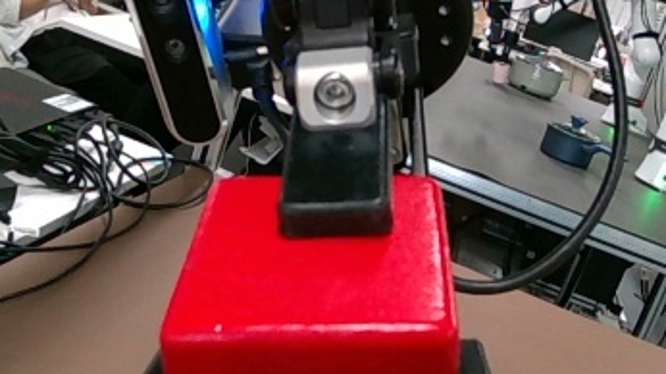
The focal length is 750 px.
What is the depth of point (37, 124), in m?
1.04
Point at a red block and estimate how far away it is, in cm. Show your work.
Pixel: (308, 351)
Edges: (162, 349), (457, 349)
Apparent size = 457 - 162 = 295 px
Real size ≈ 4.7 cm
Depth = focal length * real size / apparent size = 750 * 4.7 / 295 = 11.9 cm
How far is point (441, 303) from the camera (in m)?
0.12
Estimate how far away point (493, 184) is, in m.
1.78
